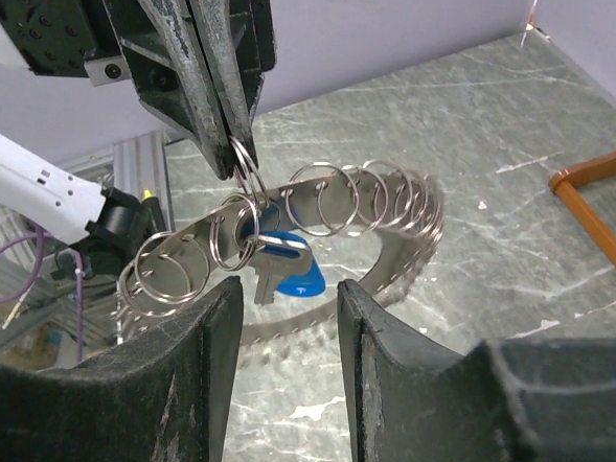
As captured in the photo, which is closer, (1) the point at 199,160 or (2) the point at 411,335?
(2) the point at 411,335

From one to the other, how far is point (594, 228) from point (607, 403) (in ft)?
1.928

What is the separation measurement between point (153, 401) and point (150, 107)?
0.418 feet

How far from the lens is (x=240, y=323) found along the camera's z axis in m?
0.139

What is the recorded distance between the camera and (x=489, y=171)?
1.984 ft

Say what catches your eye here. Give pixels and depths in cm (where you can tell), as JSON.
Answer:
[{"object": "blue-tagged key", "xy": [290, 268], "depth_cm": 14.5}, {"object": "band", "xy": [382, 212]}]

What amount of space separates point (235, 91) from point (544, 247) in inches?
20.88

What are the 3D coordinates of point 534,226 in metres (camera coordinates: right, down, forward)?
(0.303, -0.006, 0.547)

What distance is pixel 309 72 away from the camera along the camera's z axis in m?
0.747

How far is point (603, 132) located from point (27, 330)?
4.189 ft

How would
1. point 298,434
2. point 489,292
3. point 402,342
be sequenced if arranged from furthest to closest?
1. point 489,292
2. point 298,434
3. point 402,342

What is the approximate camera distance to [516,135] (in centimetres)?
63.5

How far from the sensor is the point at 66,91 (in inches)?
25.71

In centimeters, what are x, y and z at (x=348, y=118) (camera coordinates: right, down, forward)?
(7.0, -19.3, 70.8)

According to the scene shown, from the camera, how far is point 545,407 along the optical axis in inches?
1.22

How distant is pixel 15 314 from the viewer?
1.060m

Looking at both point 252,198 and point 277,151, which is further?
point 277,151

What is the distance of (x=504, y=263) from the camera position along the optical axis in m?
0.524
